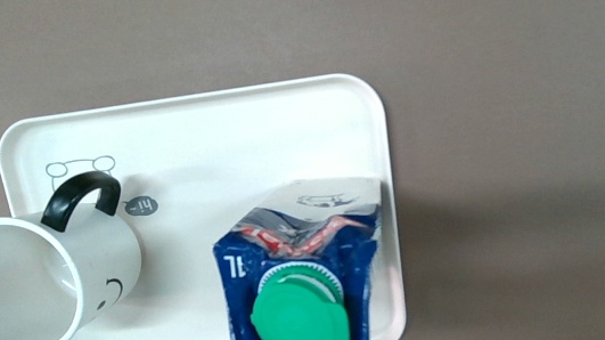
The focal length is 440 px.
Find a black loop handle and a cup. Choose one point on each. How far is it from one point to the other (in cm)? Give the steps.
Black loop handle: at (57, 213), depth ≈ 27.0 cm
Cup: at (52, 268), depth ≈ 33.6 cm
Gap in the image plane ≈ 6.2 cm
Depth gap = 33.6 − 27.0 = 6.6 cm
Distance = √(gap in the image plane² + depth gap²) = √(6.2² + 6.6²) = 9.1 cm
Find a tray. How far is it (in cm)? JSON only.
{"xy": [194, 160], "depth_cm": 34.0}
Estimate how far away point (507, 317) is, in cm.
34.6
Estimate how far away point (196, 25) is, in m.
0.325
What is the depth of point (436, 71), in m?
0.317
